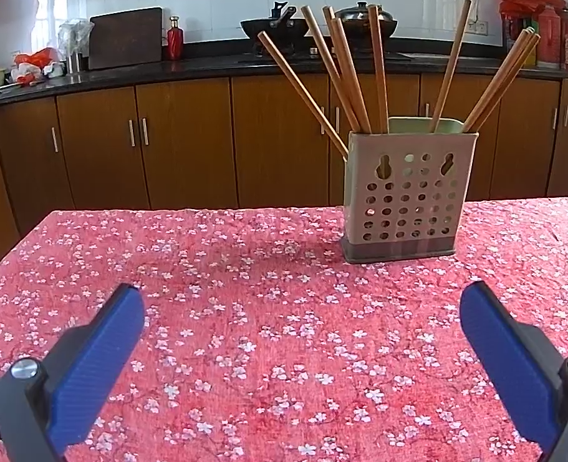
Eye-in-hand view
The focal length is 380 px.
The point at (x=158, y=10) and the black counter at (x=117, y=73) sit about 0.49 m from each other.
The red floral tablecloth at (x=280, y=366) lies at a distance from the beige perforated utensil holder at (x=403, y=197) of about 0.21 m.
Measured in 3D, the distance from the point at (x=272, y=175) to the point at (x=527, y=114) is 1.23 m.
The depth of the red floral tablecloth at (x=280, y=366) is 0.29 m.
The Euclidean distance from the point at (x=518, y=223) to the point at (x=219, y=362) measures 0.43 m.
